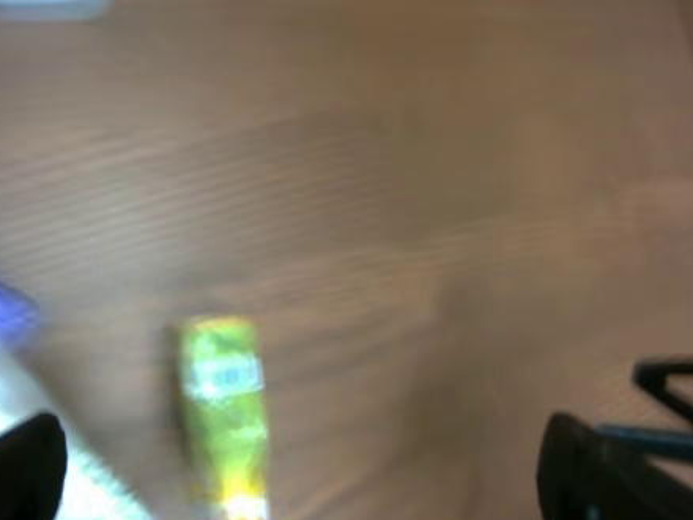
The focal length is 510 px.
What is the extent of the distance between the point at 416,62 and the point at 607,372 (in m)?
0.368

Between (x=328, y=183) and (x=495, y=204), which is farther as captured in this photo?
(x=495, y=204)

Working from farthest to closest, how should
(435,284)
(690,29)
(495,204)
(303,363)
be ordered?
(690,29), (495,204), (435,284), (303,363)

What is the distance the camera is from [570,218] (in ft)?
1.861

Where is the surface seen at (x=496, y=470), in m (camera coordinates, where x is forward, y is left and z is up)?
(0.460, -0.130, -0.183)

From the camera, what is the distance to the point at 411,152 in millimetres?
475

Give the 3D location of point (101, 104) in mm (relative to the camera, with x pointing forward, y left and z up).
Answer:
(343, 173, 110)

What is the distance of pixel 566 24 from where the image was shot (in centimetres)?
62.7

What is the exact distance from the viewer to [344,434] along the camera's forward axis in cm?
39.3

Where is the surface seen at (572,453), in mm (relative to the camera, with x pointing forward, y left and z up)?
(84, -35, -30)

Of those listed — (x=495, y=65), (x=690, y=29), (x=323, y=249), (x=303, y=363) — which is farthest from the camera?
(x=690, y=29)

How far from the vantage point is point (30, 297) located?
0.301m

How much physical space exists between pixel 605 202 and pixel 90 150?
1.756ft

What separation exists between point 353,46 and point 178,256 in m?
0.253

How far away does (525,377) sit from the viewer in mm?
495

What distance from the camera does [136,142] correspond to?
351 millimetres

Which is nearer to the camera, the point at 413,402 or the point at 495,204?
the point at 413,402

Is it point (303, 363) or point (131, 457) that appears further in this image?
point (303, 363)

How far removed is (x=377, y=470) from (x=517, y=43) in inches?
18.36

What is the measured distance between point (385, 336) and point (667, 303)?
1.272 feet

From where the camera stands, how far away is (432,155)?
0.488m

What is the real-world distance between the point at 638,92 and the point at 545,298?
33.5cm

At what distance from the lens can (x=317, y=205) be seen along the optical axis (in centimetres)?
41.7
